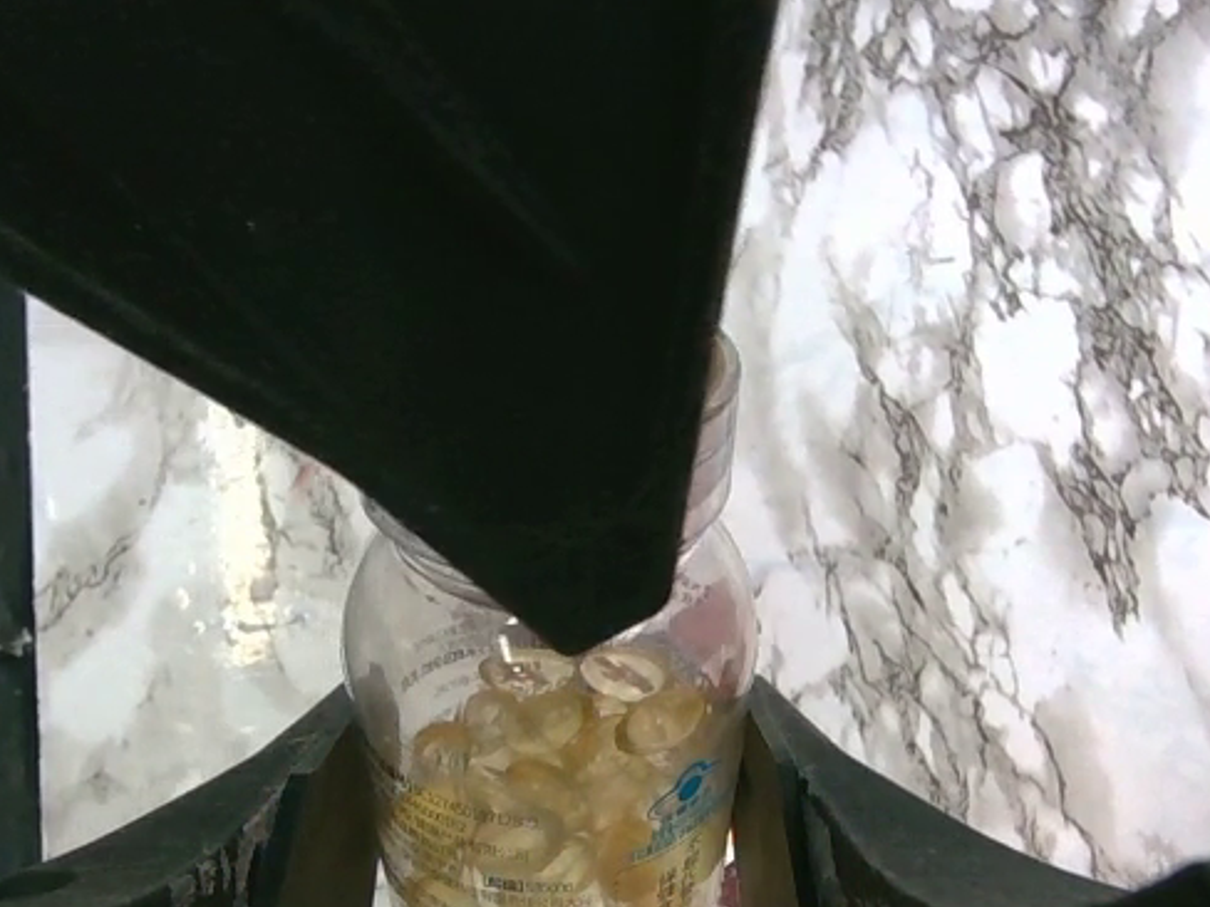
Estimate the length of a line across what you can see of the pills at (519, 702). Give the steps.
Actual span ≈ 4.7 cm
Opposite edges: (359, 713), (747, 687)
Span in pixels = √((747 − 359)² + (713 − 687)²) = 389 px
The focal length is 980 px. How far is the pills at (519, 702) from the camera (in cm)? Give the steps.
Distance = focal length × actual span ÷ span in pixels = 980 × 4.7 ÷ 389 = 11.8 cm
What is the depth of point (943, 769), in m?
0.339
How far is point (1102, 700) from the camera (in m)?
0.346
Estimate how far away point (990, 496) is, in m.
0.353
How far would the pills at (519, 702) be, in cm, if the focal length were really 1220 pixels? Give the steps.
Distance = focal length × actual span ÷ span in pixels = 1220 × 4.7 ÷ 389 = 14.7 cm
